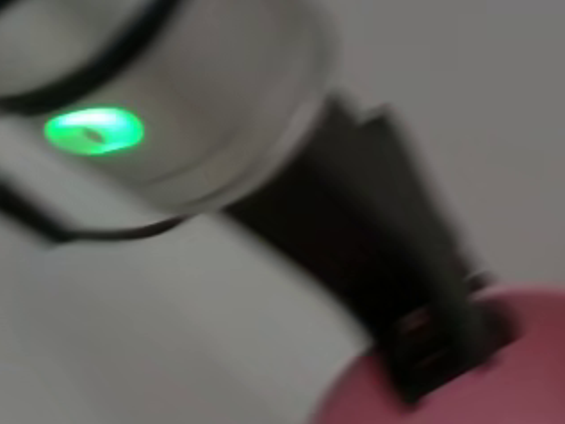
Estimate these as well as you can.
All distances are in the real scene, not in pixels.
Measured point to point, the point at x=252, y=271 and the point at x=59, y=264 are 10.4 cm apart.
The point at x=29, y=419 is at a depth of 43.7 cm.
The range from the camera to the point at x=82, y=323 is 49.6 cm.
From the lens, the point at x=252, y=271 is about 57.8 cm away.
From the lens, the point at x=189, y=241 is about 58.0 cm away.
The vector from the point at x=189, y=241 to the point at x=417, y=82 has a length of 15.9 cm.
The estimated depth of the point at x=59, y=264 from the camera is 52.4 cm.
